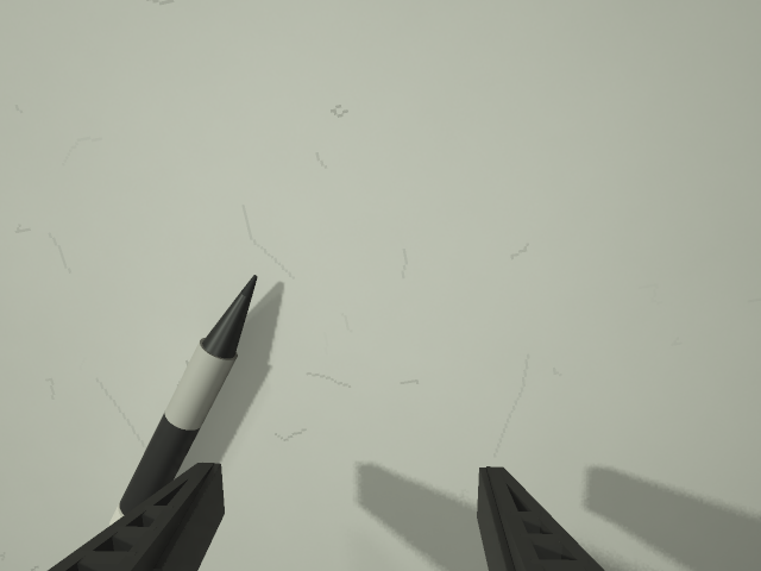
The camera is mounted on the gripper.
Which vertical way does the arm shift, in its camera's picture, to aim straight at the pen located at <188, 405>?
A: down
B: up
B

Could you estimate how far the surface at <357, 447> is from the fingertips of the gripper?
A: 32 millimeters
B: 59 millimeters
A

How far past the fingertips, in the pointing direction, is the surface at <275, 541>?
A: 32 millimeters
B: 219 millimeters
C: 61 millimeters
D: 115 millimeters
A

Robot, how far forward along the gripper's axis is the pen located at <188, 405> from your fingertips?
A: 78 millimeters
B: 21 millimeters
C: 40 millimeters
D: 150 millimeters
B

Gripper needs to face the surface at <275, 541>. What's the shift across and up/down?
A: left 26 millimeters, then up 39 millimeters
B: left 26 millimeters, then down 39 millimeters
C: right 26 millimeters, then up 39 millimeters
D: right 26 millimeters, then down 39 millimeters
B

